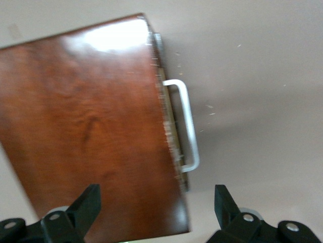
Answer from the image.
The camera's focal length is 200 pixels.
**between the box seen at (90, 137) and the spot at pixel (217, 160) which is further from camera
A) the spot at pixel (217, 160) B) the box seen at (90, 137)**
A)

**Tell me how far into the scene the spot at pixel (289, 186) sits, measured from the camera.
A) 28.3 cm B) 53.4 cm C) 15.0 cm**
B)

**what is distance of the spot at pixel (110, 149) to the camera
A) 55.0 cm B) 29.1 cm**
B)

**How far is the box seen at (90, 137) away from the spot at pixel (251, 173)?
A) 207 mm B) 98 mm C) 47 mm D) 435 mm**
D)

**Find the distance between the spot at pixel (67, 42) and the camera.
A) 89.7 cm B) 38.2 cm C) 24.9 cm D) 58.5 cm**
C)

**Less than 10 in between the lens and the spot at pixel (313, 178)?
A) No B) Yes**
A)

